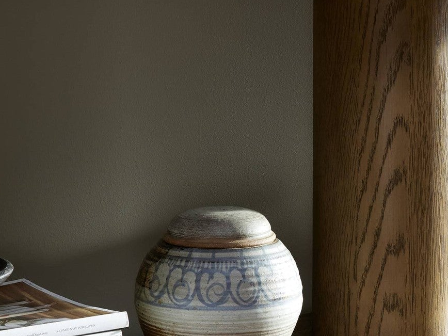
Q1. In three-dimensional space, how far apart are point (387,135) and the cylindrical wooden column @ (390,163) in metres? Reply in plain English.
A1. That's roughly 0.03 m.

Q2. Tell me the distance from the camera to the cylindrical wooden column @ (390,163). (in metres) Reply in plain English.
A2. I'd say 1.62 m.

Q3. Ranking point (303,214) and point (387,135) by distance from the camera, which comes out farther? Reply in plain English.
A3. That's point (303,214).

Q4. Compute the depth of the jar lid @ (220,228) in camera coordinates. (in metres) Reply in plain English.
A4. About 1.56 m.

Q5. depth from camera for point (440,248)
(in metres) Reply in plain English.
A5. Looks like 1.66 m.

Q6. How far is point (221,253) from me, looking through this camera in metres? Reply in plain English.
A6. Maybe 1.55 m.

